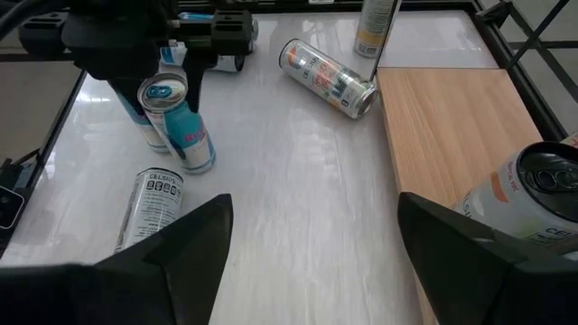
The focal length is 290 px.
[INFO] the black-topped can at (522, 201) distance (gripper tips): 14.3 centimeters.
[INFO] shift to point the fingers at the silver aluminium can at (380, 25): Right: 13.6 centimeters; up: 9.5 centimeters.
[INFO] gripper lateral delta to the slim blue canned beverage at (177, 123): Left: 12.8 centimeters.
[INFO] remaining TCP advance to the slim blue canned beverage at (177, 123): 20.9 centimeters.
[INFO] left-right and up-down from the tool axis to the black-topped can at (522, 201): Right: 12.9 centimeters; down: 2.7 centimeters.
